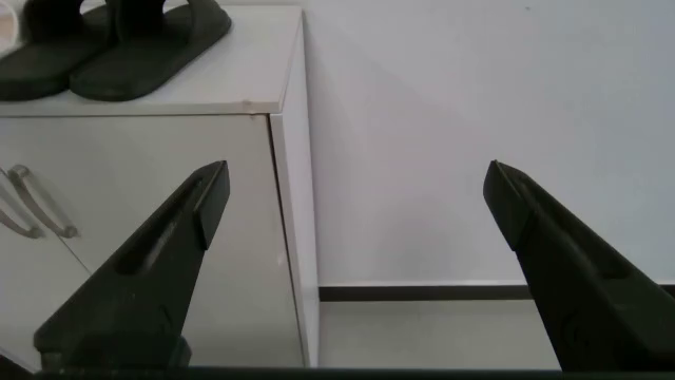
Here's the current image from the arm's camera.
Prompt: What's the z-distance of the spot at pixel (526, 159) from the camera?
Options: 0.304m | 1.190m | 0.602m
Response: 0.602m

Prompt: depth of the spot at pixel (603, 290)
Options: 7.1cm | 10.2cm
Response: 7.1cm

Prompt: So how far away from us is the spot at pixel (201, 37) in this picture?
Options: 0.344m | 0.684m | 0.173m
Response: 0.344m

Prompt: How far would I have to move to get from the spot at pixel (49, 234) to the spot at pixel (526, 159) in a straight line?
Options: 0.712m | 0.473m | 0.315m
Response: 0.712m

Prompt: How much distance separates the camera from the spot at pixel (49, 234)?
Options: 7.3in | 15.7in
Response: 15.7in

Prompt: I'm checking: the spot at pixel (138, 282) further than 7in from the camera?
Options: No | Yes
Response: No

